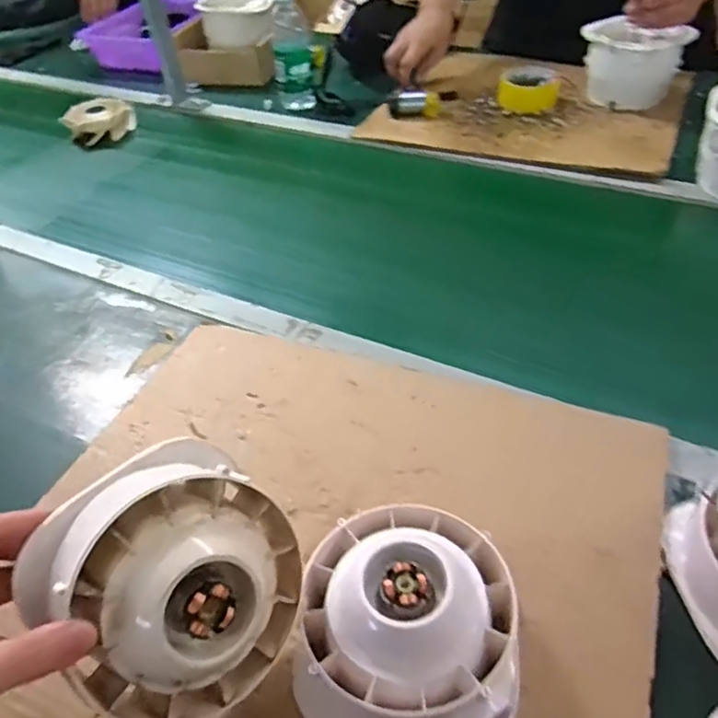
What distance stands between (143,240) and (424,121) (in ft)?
1.52

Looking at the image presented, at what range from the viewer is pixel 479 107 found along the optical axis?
995 mm

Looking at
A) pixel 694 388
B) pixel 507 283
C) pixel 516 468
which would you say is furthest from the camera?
pixel 507 283

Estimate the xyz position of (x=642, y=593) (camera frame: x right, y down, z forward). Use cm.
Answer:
(18.4, 15.2, 40.5)

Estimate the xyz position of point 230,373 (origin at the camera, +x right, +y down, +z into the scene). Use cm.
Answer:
(-12.3, 1.4, 59.7)

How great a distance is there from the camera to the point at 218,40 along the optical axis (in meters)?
1.22

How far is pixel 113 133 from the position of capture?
1.05 metres

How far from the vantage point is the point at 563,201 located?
896 mm

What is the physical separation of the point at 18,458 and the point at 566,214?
29.54 inches

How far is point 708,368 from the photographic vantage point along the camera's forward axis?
0.76 meters

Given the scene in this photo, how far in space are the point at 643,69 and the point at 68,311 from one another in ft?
2.79

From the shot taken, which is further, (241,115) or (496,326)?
(241,115)

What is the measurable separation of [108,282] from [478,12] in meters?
1.05

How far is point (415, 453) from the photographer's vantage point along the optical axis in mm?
511

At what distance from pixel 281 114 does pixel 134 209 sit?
0.31 m

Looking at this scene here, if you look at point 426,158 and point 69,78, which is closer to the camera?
point 426,158

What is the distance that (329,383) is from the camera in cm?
58.0

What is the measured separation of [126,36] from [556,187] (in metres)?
1.04

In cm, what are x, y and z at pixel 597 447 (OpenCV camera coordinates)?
(18.4, 6.8, 48.0)

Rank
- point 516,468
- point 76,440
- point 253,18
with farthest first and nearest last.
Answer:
1. point 253,18
2. point 76,440
3. point 516,468

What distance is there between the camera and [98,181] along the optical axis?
96.5cm

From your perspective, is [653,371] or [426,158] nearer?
[653,371]

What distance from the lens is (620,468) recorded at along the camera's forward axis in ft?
1.53
